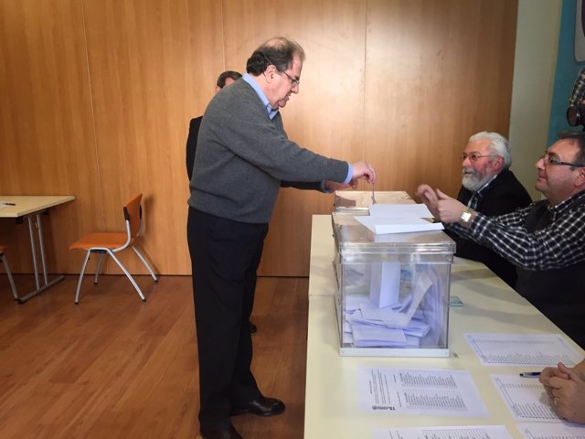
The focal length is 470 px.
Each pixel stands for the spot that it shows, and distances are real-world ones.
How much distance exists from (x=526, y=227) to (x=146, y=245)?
10.2 feet

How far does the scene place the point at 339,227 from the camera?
1.34m

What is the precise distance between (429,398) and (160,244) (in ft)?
11.1

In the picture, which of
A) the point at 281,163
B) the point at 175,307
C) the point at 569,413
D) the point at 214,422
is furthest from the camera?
the point at 175,307

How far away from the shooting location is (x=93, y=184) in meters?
4.05

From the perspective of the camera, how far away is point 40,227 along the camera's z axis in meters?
3.95

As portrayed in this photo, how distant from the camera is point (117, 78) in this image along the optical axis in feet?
12.6

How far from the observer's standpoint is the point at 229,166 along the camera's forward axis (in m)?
1.66

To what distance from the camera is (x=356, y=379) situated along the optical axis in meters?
1.13

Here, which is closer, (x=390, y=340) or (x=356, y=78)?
(x=390, y=340)

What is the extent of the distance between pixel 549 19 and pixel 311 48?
1737mm

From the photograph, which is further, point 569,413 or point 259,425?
point 259,425

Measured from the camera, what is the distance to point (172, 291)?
3.75 m

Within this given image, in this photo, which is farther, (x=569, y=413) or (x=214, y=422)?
(x=214, y=422)

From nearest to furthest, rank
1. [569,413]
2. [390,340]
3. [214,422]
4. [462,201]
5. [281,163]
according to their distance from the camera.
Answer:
[569,413]
[390,340]
[281,163]
[214,422]
[462,201]

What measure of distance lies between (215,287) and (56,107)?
298 centimetres

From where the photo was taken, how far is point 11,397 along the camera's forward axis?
7.66 ft

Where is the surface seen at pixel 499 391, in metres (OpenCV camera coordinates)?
(0.48, 0.40, 1.08)

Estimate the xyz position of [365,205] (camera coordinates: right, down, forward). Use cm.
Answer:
(27, -5, 175)

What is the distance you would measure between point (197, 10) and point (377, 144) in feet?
5.78

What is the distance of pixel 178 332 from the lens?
3.01 metres

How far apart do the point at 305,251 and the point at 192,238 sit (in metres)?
2.28

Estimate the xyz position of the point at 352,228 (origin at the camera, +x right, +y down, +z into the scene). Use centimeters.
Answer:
(17, 2, 133)
